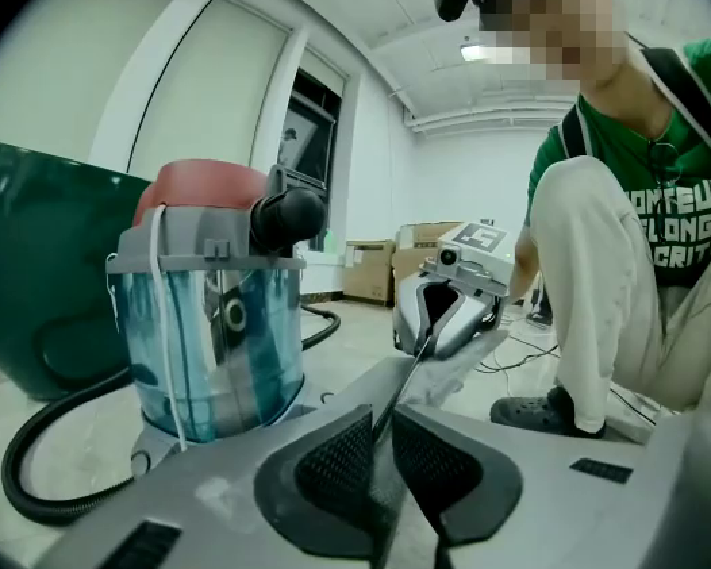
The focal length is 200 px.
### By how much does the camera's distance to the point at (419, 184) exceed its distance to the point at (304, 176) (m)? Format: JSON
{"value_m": 1.10}

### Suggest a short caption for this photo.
Gripper's view of a workspace

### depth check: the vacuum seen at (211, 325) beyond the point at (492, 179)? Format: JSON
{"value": false}

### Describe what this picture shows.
A wide-angle view from a gripper shows a canister vacuum with a hose on the floor and a person crouching nearby holding a grey and white device.

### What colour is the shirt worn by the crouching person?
Green

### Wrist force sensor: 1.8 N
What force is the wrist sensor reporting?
The wrist force sensor reports 1.8 N.

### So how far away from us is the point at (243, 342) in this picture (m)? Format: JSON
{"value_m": 0.23}

